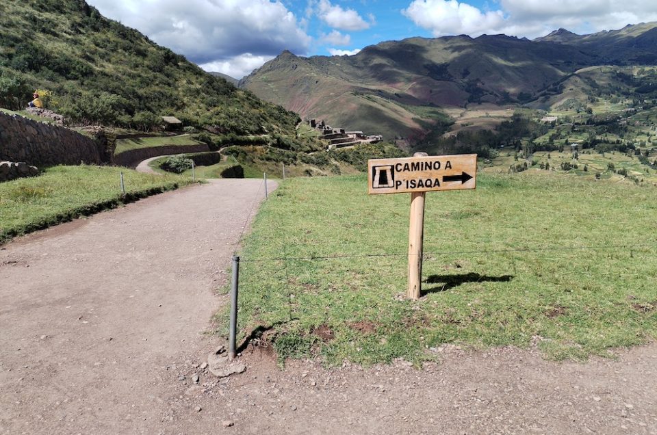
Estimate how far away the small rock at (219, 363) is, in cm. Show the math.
Edge pixels: (207, 360), (228, 360)
Actual size ≈ 29.0 cm
Size in pixels = 228 - 207 = 21 px
Focal length ≈ 380 px
Depth = focal length · actual size / size in pixels = 380 · 29.0 / 21 = 524.8 cm
